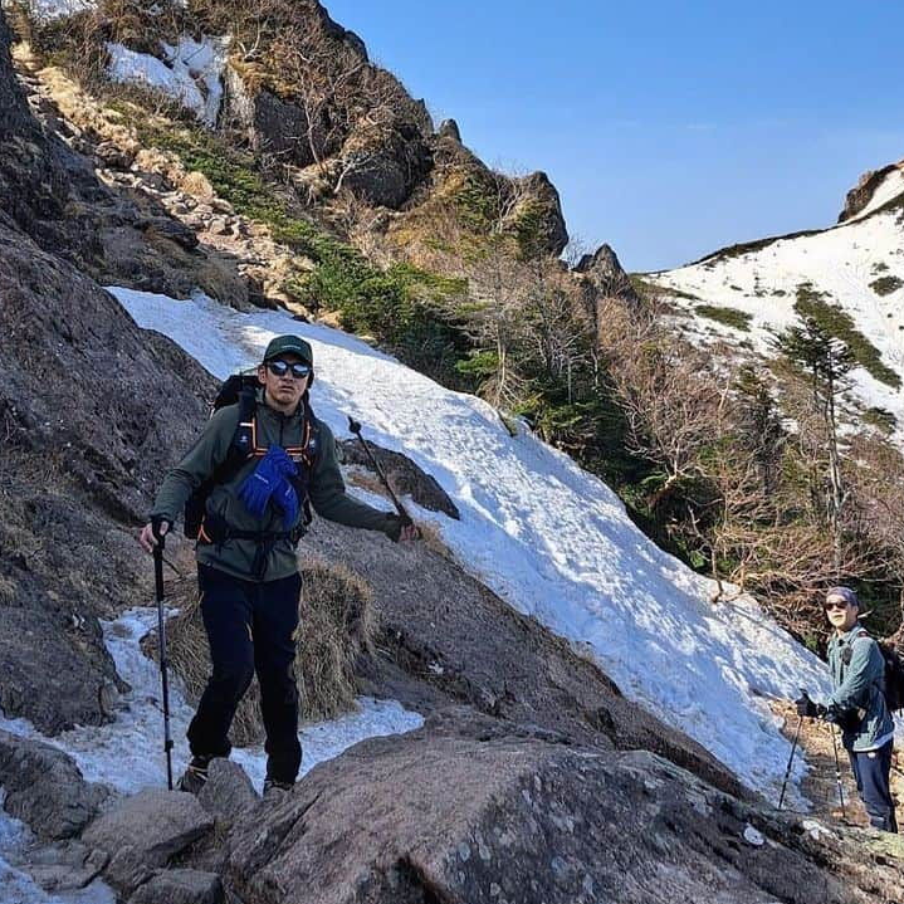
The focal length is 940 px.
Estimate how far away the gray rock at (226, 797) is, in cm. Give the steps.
Edges: (210, 765), (249, 810)
Physical size ≈ 25.2 cm
Size in pixels = √((249 - 210)² + (810 - 765)²) = 60 px
Depth = focal length × physical size / size in pixels = 940 × 25.2 / 60 = 394.8 cm
